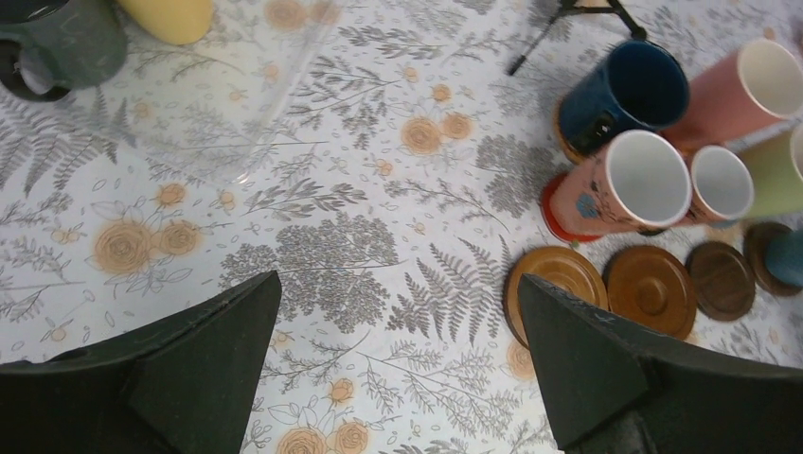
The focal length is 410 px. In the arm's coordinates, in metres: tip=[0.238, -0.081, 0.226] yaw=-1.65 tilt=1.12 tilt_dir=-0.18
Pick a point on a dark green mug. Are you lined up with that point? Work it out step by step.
Dark green mug: at (62, 37)
Spot straight below the gripper: (345, 309)
Offset right in the picture ≈ -0.214 m
Offset up in the picture ≈ 0.183 m
Picture right, in the arm's axes = (cos(yaw), sin(yaw)) = (cos(-1.65), sin(-1.65)) = (-0.079, -0.997)
Picture up, in the arm's axes = (-sin(yaw), cos(yaw)) = (0.997, -0.079)
Move = offset right · picture right + offset up · picture up = -0.214 · (-0.079, -0.997) + 0.183 · (0.997, -0.079) = (0.199, 0.199) m
Goal = tip + move = (0.238, -0.081) + (0.199, 0.199) = (0.437, 0.118) m
Distance to move = √(0.199² + 0.199²) = 0.281 m
Lined up (within 0.02 m)? 0.281 ≥ 0.02, so no
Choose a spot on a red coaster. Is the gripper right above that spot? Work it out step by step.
Red coaster: at (570, 236)
Spot straight below the gripper: (345, 309)
Offset right in the picture ≈ 0.226 m
Offset up in the picture ≈ 0.076 m
Picture right, in the arm's axes = (cos(yaw), sin(yaw)) = (cos(-1.65), sin(-1.65)) = (-0.079, -0.997)
Picture up, in the arm's axes = (-sin(yaw), cos(yaw)) = (0.997, -0.079)
Move = offset right · picture right + offset up · picture up = 0.226 · (-0.079, -0.997) + 0.076 · (0.997, -0.079) = (0.058, -0.231) m
Goal = tip + move = (0.238, -0.081) + (0.058, -0.231) = (0.296, -0.312) m
Distance to move = √(0.058² + (-0.231)²) = 0.238 m
Lined up (within 0.02 m)? 0.238 ≥ 0.02, so no
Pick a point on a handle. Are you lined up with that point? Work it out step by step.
Handle: at (26, 92)
Spot straight below the gripper: (345, 309)
Offset right in the picture ≈ -0.233 m
Offset up in the picture ≈ 0.141 m
Picture right, in the arm's axes = (cos(yaw), sin(yaw)) = (cos(-1.65), sin(-1.65)) = (-0.079, -0.997)
Picture up, in the arm's axes = (-sin(yaw), cos(yaw)) = (0.997, -0.079)
Move = offset right · picture right + offset up · picture up = -0.233 · (-0.079, -0.997) + 0.141 · (0.997, -0.079) = (0.159, 0.221) m
Goal = tip + move = (0.238, -0.081) + (0.159, 0.221) = (0.397, 0.140) m
Distance to move = √(0.159² + 0.221²) = 0.272 m
Lined up (within 0.02 m)? 0.272 ≥ 0.02, so no
